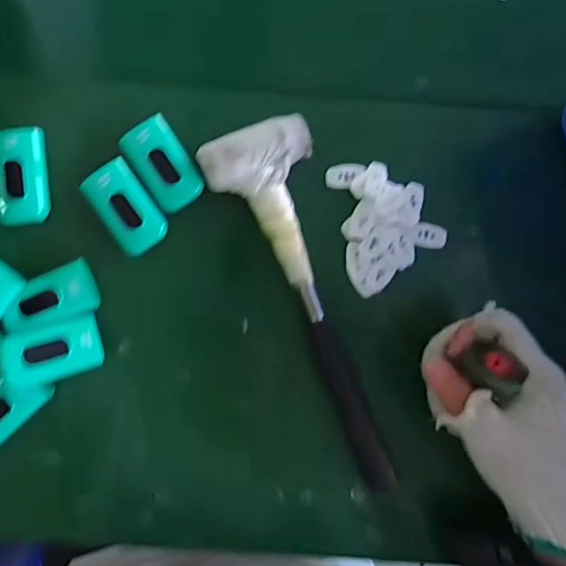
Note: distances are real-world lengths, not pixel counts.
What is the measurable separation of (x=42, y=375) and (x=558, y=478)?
33.6cm

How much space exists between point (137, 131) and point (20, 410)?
8.44 inches

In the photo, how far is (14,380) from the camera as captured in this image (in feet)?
0.977

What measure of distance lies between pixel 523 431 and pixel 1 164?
390 mm

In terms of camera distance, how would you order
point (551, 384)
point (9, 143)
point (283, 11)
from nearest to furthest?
point (9, 143), point (551, 384), point (283, 11)

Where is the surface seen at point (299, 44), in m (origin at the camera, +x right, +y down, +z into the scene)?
(0.015, -0.266, 0.488)

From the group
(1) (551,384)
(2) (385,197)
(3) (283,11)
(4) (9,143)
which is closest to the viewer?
(4) (9,143)

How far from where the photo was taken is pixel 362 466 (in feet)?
1.238

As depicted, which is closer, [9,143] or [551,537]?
[9,143]

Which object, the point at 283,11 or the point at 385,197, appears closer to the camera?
the point at 385,197

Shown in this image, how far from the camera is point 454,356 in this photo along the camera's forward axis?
33.3cm

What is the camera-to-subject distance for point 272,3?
0.485 m

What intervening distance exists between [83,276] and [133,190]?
7.2 centimetres

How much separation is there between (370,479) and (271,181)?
0.227 meters

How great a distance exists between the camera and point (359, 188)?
363 millimetres

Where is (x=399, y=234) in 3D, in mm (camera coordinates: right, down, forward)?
(85, -43, 376)

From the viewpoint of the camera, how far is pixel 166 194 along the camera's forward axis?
0.325 m

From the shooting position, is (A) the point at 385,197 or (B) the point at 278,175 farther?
(A) the point at 385,197

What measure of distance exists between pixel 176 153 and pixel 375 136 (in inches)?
8.84

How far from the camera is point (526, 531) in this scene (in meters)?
0.353

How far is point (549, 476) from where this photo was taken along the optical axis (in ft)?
1.117

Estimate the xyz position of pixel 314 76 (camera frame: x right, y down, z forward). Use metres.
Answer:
(0.030, -0.229, 0.490)

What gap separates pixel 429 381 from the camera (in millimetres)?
344
